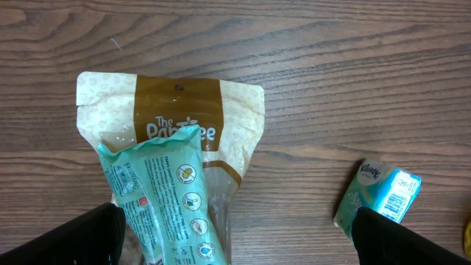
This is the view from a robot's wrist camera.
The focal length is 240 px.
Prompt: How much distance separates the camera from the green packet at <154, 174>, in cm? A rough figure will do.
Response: Close to 16 centimeters.

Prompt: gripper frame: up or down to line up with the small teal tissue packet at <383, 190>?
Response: Go down.

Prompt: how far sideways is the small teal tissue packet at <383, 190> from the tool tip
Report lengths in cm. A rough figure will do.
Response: 12 centimeters to the right, more or less.

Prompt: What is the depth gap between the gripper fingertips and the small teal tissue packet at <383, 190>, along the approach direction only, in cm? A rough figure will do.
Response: Approximately 8 centimeters.

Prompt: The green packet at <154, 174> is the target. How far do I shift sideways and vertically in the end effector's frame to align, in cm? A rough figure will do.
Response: You'd move 5 centimeters to the left and 2 centimeters down.

